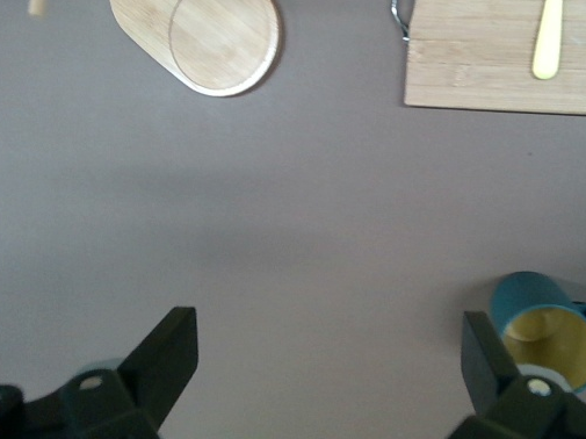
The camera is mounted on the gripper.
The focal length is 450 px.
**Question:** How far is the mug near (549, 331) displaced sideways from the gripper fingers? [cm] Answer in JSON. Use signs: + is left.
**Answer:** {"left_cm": -20.3}

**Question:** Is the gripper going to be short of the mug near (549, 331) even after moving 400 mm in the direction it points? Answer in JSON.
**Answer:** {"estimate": false}

